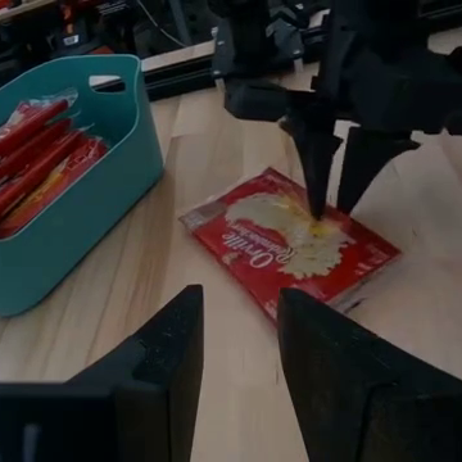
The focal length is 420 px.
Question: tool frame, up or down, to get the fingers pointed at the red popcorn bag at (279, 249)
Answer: down

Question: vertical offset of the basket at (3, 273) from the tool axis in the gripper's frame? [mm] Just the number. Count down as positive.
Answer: 86

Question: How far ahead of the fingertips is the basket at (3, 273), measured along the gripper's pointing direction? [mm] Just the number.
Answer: 202

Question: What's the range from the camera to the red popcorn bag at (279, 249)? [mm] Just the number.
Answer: 326

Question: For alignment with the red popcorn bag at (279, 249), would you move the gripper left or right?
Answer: right

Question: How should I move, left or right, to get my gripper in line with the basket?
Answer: left

